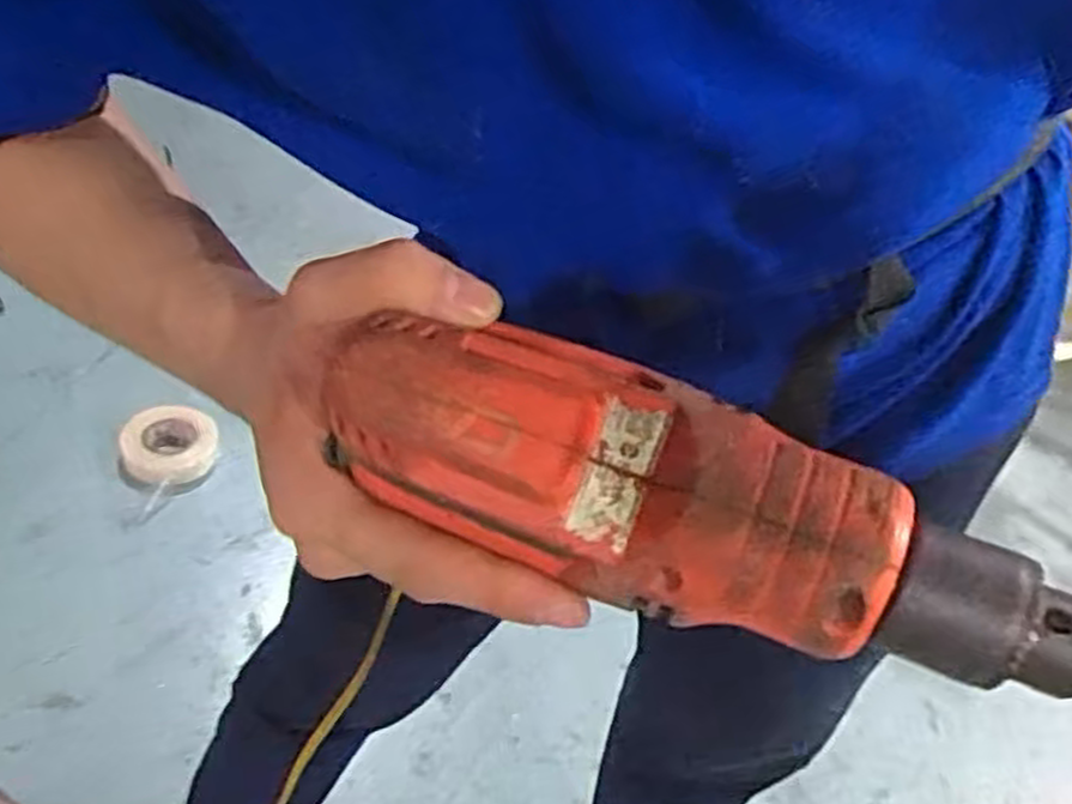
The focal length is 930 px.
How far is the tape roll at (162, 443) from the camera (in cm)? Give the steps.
Opposite edges: (116, 447), (219, 447)
True size ≈ 17.9 cm
Size in the image = 219 - 116 = 103 px
Distance from the camera = focal length * true size / size in the image = 930 * 17.9 / 103 = 161.6 cm
